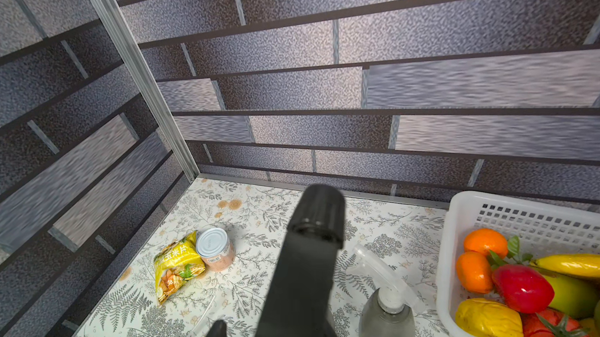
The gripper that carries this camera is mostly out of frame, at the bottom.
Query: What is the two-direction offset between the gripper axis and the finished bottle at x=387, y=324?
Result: Right 15.3 cm / down 19.7 cm
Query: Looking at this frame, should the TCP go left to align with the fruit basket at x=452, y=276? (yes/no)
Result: No
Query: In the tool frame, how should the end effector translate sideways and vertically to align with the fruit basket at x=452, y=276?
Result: Right 28.1 cm / down 18.7 cm
